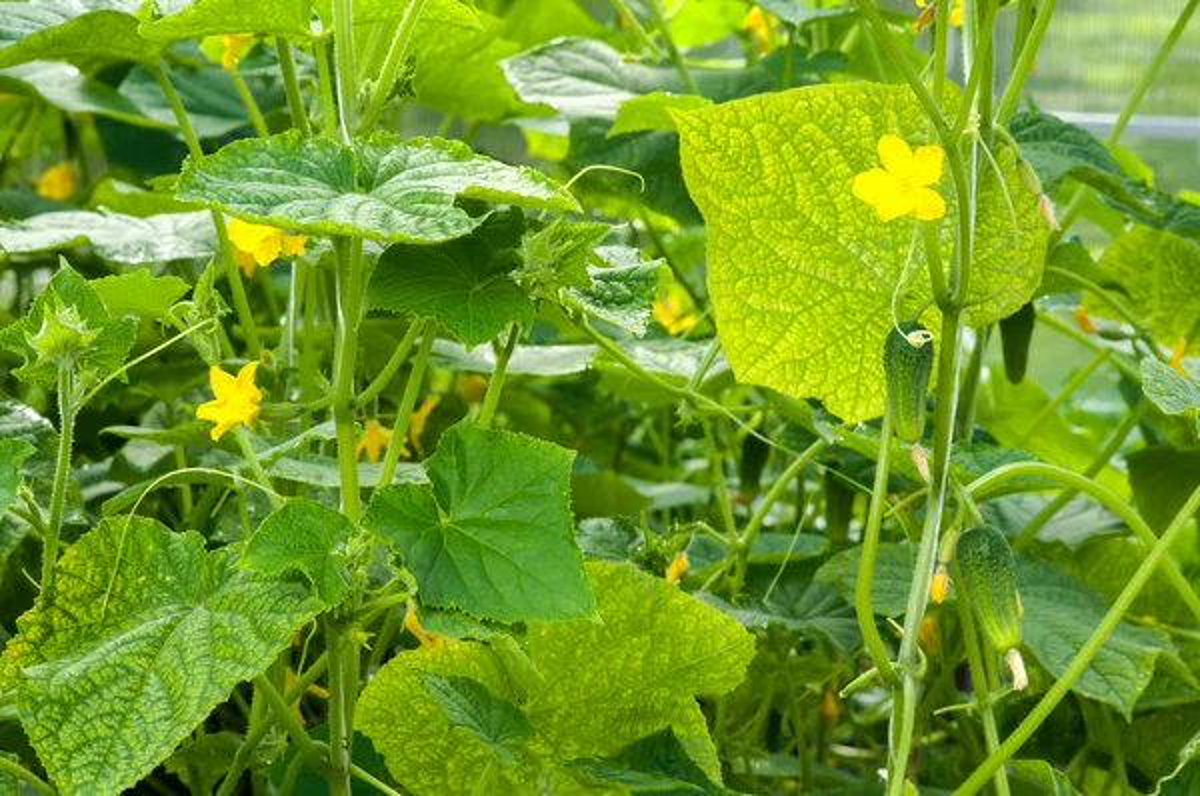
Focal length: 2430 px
| max dimension of the large green leaf located at (363, 185) | 0.184 metres |
| max dimension of the hanging cucumber located at (993, 593) | 0.079 metres |
| the hanging cucumber located at (993, 593) width, estimated | 0.022 metres |
| breadth of the yellow flower located at (905, 181) | 0.042 metres |
| the yellow flower located at (905, 181) distance from viewpoint | 1.168 metres |
| 3D distance between the large green leaf located at (363, 185) and the hanging cucumber located at (993, 593) | 0.357 metres |
